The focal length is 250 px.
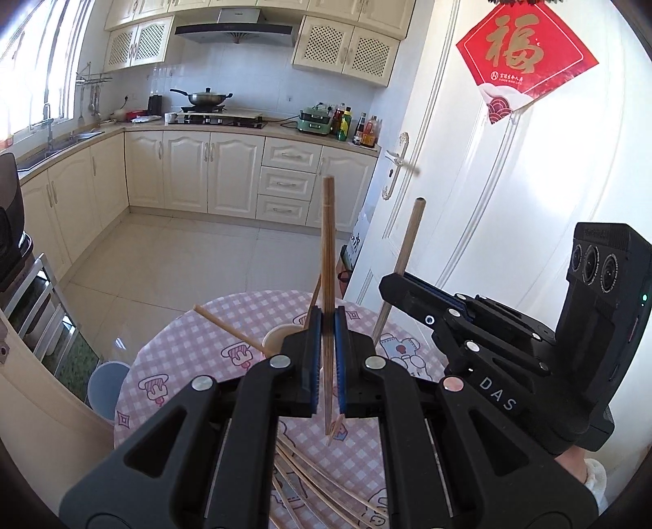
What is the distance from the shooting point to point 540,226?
0.333 m

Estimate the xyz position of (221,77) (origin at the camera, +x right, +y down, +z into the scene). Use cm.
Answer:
(-91.6, -148.5, 164.1)

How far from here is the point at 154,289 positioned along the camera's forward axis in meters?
1.188

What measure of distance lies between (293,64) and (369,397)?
2.043m

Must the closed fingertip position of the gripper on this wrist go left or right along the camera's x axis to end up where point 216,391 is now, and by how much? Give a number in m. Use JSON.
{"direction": "left", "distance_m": 0.033}

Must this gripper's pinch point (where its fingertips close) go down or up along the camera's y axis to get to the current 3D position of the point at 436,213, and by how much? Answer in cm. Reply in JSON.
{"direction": "up", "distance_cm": 13.5}

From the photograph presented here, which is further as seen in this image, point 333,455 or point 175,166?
point 175,166

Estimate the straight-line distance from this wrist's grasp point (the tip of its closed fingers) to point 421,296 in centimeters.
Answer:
5.4

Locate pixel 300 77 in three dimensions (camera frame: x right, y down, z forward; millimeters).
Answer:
(-234, -1456, 1750)

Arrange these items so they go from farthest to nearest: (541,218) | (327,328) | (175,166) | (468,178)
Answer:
(175,166) → (468,178) → (541,218) → (327,328)

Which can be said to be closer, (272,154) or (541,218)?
(541,218)

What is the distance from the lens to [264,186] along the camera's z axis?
1765 mm

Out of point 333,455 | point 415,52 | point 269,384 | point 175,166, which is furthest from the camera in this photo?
point 175,166

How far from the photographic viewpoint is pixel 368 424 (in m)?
0.302

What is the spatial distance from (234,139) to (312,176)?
2.044 feet

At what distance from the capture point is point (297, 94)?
72.46 inches

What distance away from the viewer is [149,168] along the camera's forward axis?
1530mm

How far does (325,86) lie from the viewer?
181.2cm

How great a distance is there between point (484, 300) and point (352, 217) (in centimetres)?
186.9

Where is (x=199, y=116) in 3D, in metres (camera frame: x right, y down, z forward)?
(-0.980, -1.019, 1.530)

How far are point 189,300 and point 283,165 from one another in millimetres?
1086

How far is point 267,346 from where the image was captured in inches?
10.72

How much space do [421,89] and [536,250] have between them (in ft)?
1.970

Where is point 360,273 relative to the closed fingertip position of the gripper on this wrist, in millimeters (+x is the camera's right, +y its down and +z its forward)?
(133, 60, 906)

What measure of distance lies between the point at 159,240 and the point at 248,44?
5.726 feet

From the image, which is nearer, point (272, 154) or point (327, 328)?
point (327, 328)

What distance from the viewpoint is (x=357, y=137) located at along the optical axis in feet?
5.705
